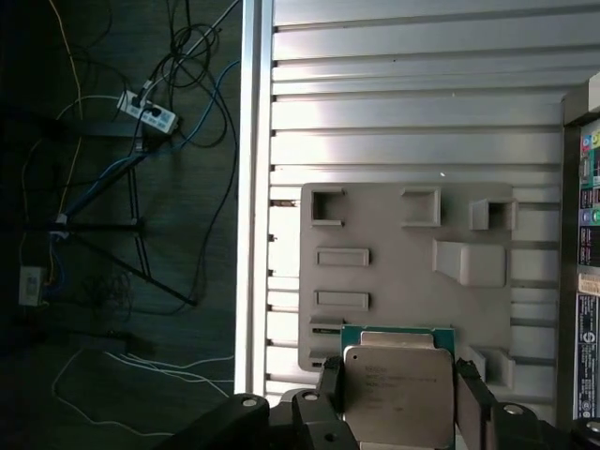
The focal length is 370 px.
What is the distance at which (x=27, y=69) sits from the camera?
4.862 ft

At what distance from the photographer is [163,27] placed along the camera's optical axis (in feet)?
4.478

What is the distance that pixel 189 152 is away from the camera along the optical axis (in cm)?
134.9

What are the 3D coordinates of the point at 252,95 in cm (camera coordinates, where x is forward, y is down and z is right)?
(42.8, -15.8, -5.2)

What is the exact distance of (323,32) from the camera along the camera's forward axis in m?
0.415

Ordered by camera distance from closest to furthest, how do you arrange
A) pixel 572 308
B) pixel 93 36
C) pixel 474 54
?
pixel 572 308 → pixel 474 54 → pixel 93 36

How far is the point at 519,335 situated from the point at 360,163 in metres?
0.243

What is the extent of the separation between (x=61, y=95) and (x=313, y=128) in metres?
1.466

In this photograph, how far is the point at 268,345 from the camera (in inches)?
16.92

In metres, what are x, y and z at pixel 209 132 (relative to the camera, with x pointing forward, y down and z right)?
(1.335, -0.357, -0.319)

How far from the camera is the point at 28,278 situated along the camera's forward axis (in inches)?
56.90

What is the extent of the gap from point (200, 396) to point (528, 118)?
1.350 metres

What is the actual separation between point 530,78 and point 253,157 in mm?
302

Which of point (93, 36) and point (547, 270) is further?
point (93, 36)

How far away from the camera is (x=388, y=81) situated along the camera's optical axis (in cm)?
40.3

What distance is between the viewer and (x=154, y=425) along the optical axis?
4.595 feet

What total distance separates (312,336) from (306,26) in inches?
13.70

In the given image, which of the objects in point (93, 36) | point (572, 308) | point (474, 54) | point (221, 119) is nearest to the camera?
point (572, 308)

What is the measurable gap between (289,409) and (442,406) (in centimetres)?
6.4

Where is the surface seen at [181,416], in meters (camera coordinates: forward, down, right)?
(1.373, 0.688, -0.435)

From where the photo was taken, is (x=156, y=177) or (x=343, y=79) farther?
(x=156, y=177)

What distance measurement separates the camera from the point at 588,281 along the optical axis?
1.106 feet

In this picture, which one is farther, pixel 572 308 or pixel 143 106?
pixel 143 106
